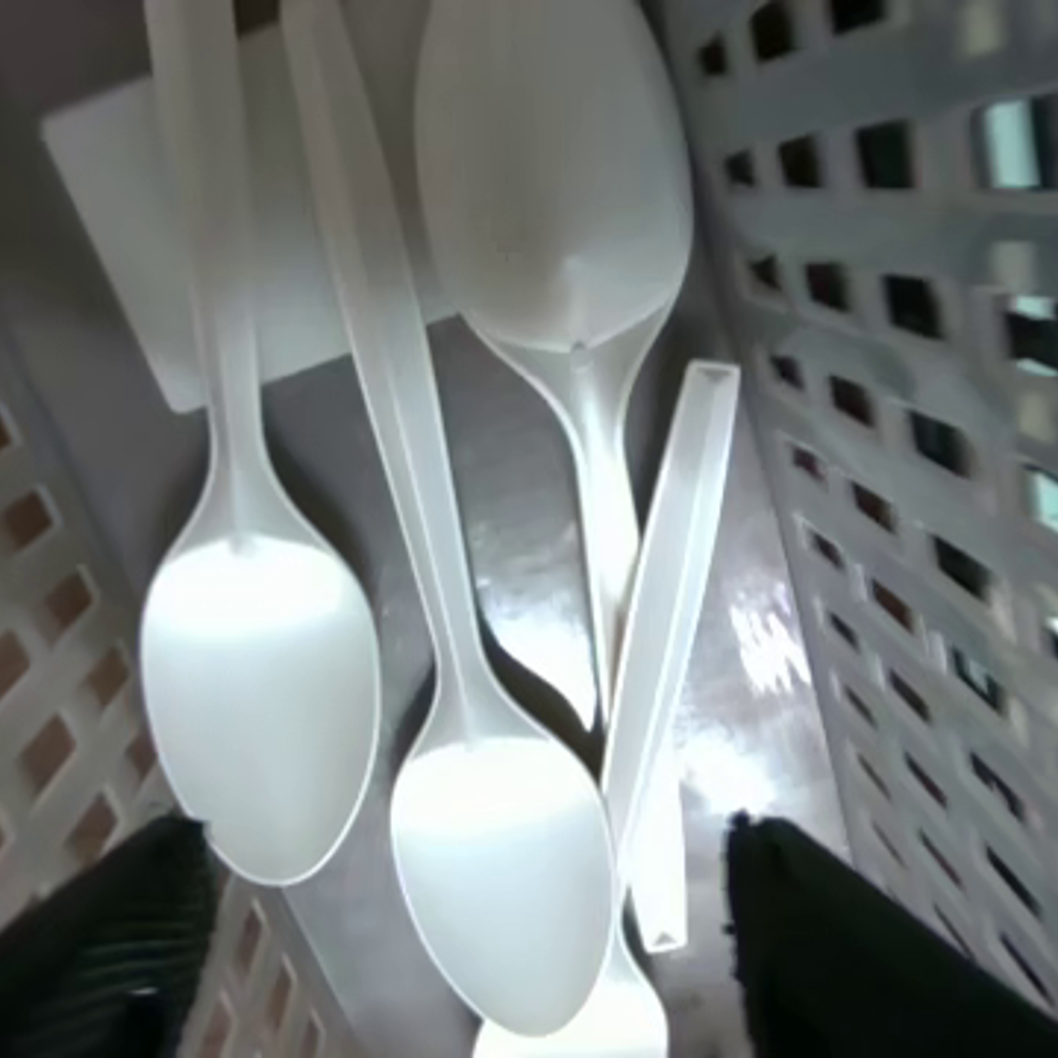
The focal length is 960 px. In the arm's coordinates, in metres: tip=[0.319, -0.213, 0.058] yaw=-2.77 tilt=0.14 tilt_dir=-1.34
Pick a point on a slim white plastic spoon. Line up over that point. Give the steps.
Slim white plastic spoon: at (697, 430)
Where the gripper would land: (446, 619)
Gap right in the picture: about 0.038 m
Gap up in the picture: about 0.031 m
Picture right, in the arm's axes = (cos(yaw), sin(yaw)) = (cos(-2.77), sin(-2.77)) = (-0.932, -0.363)
Picture up, in the arm's axes = (-sin(yaw), cos(yaw)) = (0.363, -0.932)
Move = gap right * picture right + gap up * picture up = 0.038 * (-0.932, -0.363) + 0.031 * (0.363, -0.932) = (-0.024, -0.043) m
Target = tip + move = (0.319, -0.213) + (-0.024, -0.043) = (0.295, -0.256) m
Length of the move = sqrt((-0.024)^2 + (-0.043)^2) = 0.049 m
Lined up before the move (within 0.02 m)? 0.049 >= 0.02, so no
